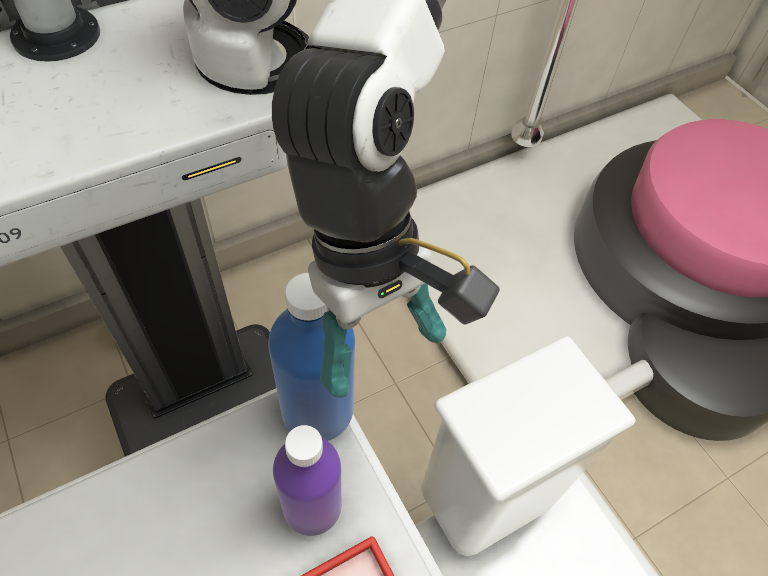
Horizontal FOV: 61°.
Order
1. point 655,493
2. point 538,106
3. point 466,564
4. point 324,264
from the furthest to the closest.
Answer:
point 538,106 → point 655,493 → point 466,564 → point 324,264

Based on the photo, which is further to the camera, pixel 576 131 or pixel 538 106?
pixel 576 131

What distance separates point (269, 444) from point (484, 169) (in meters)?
1.685

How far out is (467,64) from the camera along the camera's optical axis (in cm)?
190.2

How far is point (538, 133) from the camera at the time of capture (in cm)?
210.0

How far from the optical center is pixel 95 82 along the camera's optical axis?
66.3 cm

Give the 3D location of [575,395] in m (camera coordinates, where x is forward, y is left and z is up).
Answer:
(0.920, -0.269, -0.151)

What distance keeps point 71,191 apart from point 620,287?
157.2cm

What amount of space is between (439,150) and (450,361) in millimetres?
716

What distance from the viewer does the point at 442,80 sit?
6.237 ft

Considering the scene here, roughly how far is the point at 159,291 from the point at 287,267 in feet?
2.865

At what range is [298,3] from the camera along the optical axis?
1.474m

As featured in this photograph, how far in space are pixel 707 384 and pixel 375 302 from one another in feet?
5.070

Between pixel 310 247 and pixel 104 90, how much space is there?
1.422 m

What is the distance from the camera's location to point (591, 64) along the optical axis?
2.204 m

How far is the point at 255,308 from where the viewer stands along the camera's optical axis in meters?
1.938

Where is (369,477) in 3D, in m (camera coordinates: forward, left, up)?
(0.697, 0.015, -0.201)

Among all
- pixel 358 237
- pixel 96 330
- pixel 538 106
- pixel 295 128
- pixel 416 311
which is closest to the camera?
pixel 295 128

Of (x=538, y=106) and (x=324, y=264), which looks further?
(x=538, y=106)

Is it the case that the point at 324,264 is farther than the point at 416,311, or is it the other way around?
the point at 416,311

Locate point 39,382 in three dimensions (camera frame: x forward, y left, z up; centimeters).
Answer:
(177.2, 93.1, -25.5)

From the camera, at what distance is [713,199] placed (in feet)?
5.720

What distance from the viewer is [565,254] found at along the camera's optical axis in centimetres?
203.5
